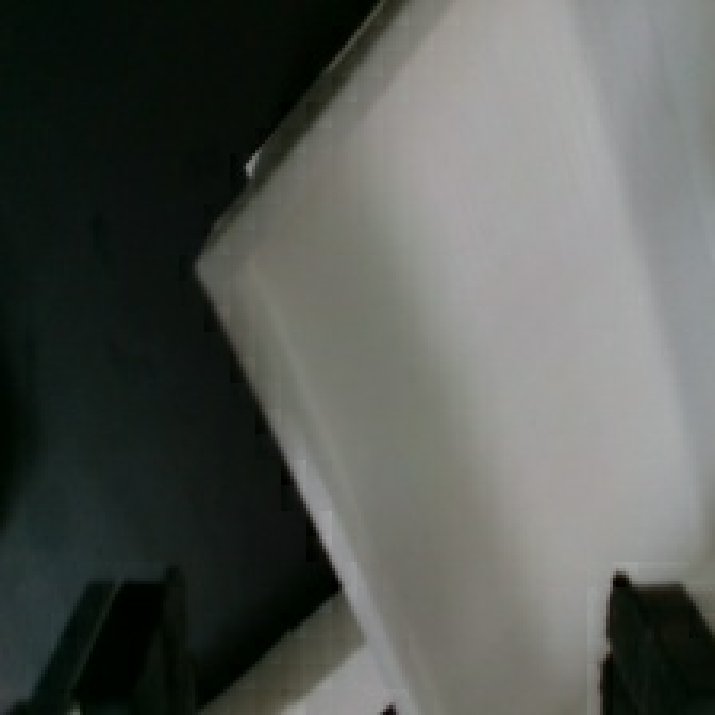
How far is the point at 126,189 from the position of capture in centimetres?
19.2

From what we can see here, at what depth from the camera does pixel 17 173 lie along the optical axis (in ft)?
0.608

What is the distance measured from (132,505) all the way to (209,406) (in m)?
0.040

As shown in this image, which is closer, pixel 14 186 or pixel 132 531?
pixel 14 186

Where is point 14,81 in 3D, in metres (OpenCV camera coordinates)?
(-0.125, -0.055, 0.181)

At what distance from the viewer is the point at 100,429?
20.3cm

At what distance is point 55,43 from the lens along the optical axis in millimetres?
181

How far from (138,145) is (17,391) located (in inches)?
2.86

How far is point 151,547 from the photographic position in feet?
0.701

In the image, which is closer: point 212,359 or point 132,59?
point 132,59

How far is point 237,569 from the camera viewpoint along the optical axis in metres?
0.221

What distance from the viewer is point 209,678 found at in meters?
0.227

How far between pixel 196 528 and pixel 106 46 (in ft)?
0.366

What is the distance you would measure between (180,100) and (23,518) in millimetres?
114

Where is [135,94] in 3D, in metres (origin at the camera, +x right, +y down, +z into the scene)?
(-0.084, -0.054, 0.188)

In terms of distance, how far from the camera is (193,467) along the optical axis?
21.1 cm

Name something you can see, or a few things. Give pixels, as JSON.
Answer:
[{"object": "pale casing", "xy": [480, 384]}]
